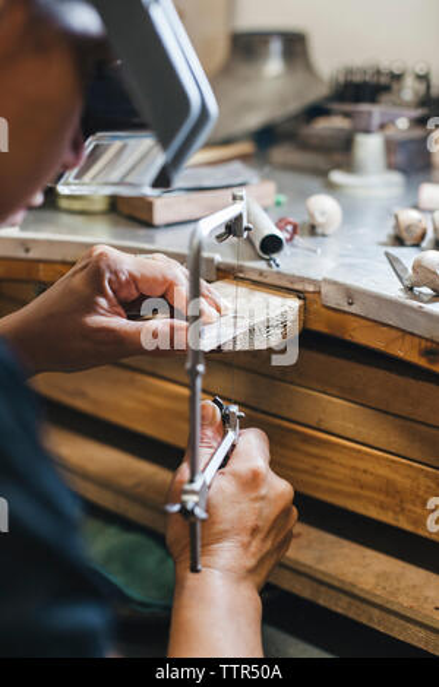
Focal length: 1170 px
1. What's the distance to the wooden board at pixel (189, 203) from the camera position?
Roughly 44.9 inches.
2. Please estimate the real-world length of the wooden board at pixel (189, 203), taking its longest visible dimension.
I'd say 6.1 inches.
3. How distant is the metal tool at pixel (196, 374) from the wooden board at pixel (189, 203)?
I get 18.2 inches.
